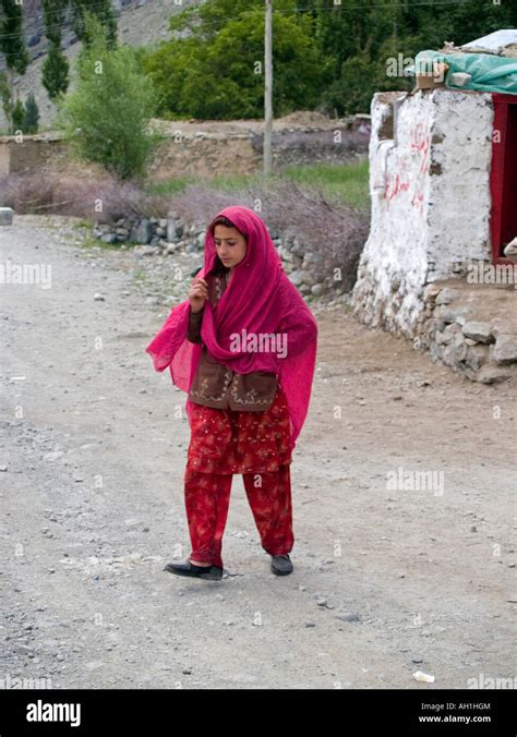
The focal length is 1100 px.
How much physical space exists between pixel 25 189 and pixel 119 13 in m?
51.4

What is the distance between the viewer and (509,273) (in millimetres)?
8469

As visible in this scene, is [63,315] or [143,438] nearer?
[143,438]

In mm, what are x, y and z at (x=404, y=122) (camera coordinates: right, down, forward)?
(1242, -2098, 9367)

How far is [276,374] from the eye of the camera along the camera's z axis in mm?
4230

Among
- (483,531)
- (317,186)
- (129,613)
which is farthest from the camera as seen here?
(317,186)

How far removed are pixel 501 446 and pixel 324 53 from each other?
112 ft

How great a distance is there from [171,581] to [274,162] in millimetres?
25666

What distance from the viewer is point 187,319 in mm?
4223

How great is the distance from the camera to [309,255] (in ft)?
41.2

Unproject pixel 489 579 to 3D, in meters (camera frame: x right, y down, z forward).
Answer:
(0.92, 0.84, 4.36)

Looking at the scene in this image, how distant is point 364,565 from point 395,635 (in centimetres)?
77

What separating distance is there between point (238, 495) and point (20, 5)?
63.3 m

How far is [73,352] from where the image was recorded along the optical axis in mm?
9477

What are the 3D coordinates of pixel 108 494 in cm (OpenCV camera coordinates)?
(-76, 64, 558)

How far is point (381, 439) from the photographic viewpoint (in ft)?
22.4

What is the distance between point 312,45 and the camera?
3897 cm

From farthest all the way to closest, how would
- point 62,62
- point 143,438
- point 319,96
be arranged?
1. point 62,62
2. point 319,96
3. point 143,438

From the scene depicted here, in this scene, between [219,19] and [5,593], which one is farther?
[219,19]

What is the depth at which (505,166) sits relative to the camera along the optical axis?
8562 mm

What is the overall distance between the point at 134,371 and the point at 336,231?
371 cm

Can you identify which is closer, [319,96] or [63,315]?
[63,315]

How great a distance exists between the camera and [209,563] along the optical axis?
425 cm
